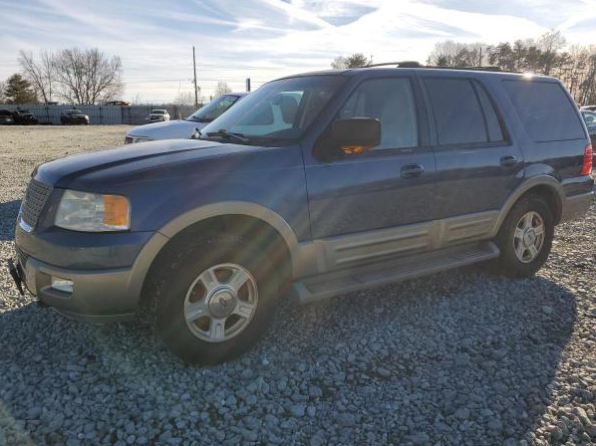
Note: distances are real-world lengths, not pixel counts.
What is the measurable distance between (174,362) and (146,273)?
0.74 meters

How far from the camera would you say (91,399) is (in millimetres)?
2630

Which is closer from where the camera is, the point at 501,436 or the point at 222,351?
the point at 501,436

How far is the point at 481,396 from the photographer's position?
8.94ft

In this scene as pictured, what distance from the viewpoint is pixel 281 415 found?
8.41 ft

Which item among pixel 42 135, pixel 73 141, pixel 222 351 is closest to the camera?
pixel 222 351

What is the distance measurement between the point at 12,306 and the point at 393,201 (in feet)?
10.5

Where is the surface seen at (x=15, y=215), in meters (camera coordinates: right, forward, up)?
(-4.16, 6.67, 0.11)

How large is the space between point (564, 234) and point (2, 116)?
48.3m

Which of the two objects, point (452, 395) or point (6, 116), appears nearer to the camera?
point (452, 395)

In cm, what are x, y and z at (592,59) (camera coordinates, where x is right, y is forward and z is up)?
(4471, 6991, 2490)

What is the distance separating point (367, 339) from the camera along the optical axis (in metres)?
3.37

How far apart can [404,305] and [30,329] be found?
9.72 feet

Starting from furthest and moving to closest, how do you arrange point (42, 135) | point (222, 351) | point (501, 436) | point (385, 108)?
point (42, 135)
point (385, 108)
point (222, 351)
point (501, 436)

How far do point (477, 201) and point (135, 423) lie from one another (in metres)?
3.16

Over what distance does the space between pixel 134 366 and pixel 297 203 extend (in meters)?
1.50

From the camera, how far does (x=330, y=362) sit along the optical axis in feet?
9.99

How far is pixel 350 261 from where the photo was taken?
3.34 meters

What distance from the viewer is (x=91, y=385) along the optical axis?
9.03 feet

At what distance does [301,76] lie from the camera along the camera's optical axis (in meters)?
3.86

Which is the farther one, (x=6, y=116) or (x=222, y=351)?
(x=6, y=116)

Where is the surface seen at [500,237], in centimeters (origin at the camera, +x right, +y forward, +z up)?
(192, 436, -14)

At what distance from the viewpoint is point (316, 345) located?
10.8 ft
